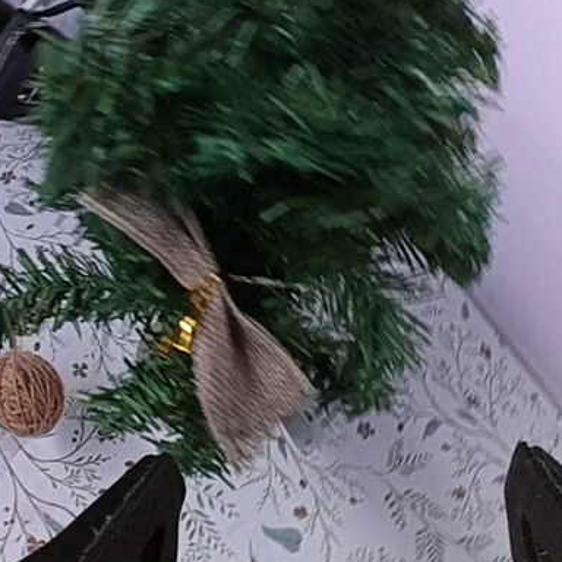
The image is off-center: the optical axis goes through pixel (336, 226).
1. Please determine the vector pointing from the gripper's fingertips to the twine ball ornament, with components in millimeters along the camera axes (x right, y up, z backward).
(-192, -46, -160)
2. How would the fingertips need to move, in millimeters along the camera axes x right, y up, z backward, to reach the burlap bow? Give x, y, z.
(-27, 4, -54)
